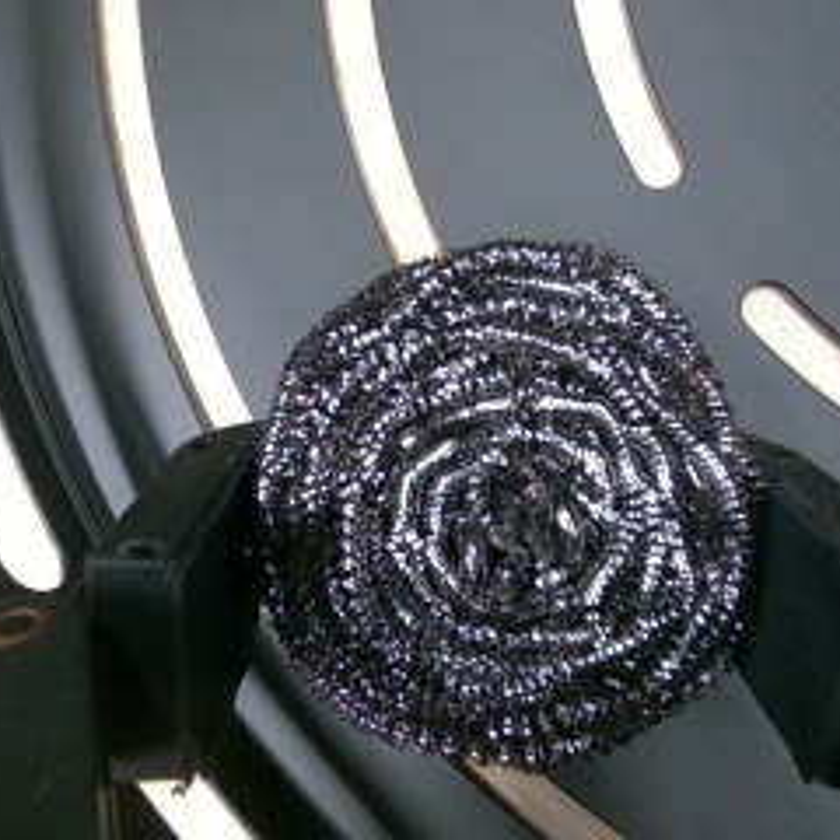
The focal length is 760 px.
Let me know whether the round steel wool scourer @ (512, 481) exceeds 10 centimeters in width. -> Nope
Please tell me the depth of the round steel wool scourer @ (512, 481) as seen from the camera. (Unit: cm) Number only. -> 6.7
